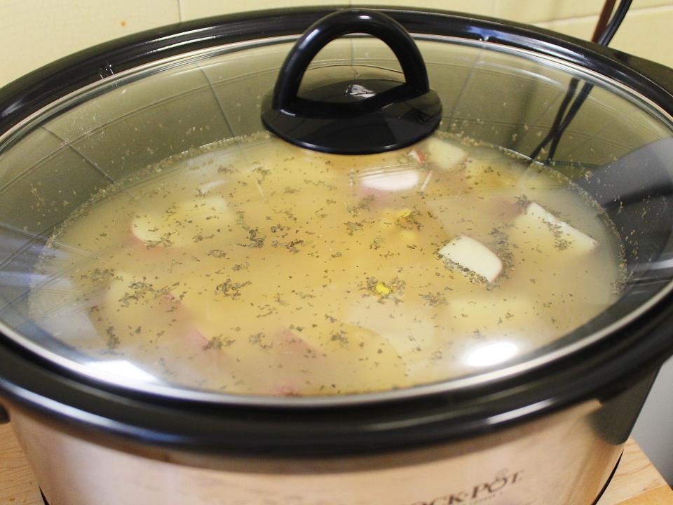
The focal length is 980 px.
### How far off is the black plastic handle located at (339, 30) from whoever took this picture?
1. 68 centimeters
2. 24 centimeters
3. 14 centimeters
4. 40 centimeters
4.

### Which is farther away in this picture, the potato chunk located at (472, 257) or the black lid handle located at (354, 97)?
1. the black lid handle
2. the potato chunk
1.

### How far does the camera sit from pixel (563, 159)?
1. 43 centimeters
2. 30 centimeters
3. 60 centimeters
1.

